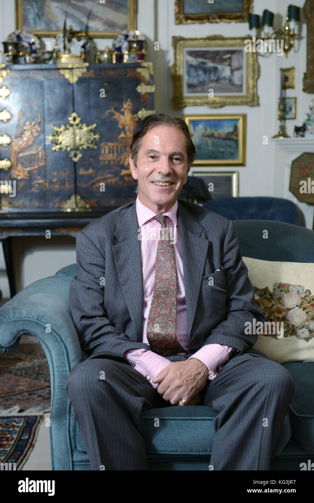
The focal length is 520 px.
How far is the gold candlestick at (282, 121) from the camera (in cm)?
439.8
